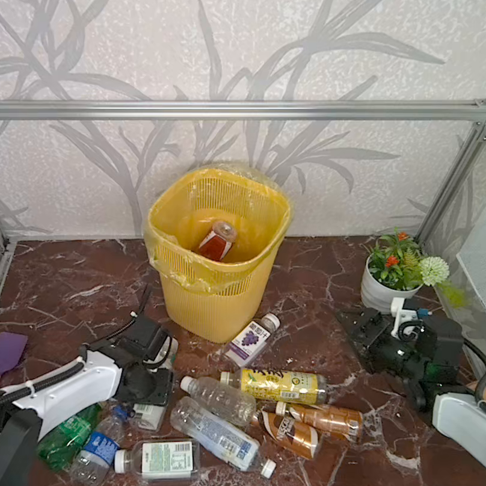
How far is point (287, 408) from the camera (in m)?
0.885
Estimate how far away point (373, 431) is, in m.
0.893
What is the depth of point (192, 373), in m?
0.973
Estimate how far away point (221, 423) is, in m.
0.845
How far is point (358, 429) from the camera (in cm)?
84.0
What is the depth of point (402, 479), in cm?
83.5
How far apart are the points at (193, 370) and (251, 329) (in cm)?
15.9
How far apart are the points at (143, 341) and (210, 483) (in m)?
0.320
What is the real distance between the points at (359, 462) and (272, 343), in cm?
29.7
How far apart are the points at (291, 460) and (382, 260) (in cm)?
47.7
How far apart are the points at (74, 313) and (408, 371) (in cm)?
73.4
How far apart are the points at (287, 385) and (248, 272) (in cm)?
25.5
